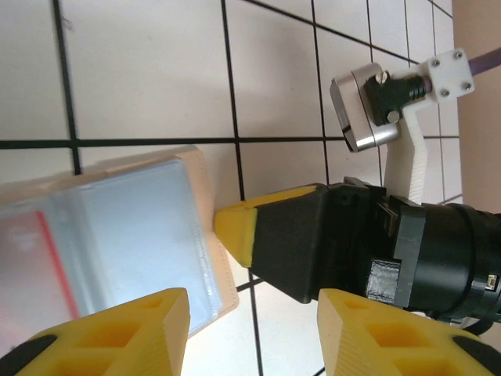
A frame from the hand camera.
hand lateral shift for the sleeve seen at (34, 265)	9.1cm left.
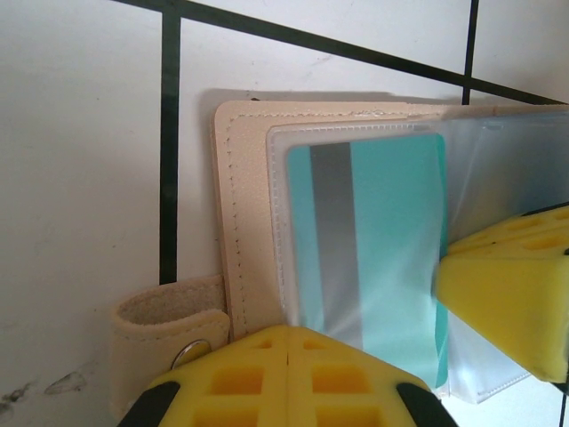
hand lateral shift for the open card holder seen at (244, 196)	1.0cm left.
